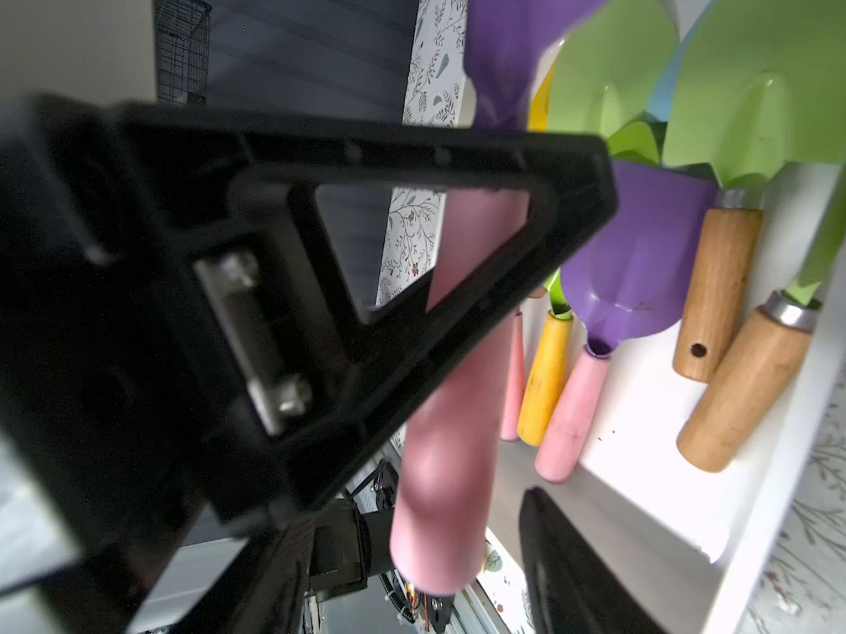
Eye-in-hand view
Q1. Can you tell me the distance from the gripper's fingers to the pale pink handle at x=451, y=458 (centimeters)?
A1. around 2.5 centimeters

